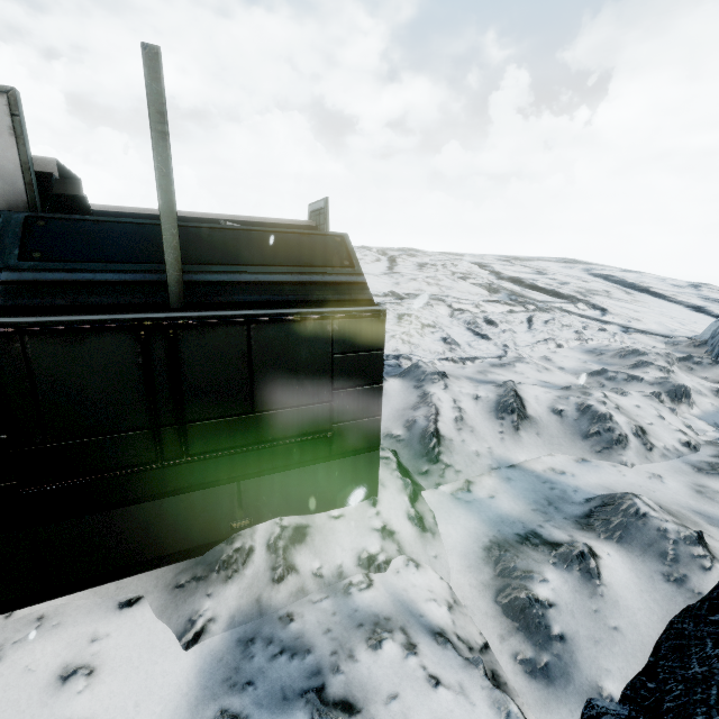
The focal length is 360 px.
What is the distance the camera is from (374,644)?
125 inches

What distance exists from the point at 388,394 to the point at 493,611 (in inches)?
180

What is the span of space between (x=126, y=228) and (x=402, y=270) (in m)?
22.1

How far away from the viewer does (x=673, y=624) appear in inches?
141

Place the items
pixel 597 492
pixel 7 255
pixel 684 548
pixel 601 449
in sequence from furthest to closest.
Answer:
1. pixel 601 449
2. pixel 597 492
3. pixel 684 548
4. pixel 7 255

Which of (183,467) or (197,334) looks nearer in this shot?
(197,334)

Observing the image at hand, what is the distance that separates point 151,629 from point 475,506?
422 centimetres

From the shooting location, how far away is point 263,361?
149 inches

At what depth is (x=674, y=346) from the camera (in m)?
14.3

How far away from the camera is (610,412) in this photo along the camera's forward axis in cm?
753

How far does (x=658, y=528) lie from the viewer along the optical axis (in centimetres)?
441

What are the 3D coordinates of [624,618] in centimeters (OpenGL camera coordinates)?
(272, -266, -369)

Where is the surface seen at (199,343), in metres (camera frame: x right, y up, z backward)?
(-1.55, 0.16, -3.48)

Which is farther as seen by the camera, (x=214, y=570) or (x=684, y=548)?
(x=684, y=548)

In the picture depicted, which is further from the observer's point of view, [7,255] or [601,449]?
[601,449]

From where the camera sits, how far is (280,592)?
3824mm

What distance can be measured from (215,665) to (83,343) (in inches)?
121

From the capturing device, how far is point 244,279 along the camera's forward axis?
405 cm

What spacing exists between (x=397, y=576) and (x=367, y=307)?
3132 mm

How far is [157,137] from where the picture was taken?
320cm

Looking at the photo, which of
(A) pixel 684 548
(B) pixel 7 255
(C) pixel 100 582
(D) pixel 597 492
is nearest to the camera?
(B) pixel 7 255

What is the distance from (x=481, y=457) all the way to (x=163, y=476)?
16.7ft

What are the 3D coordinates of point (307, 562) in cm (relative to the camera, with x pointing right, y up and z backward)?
(-59, -230, -408)
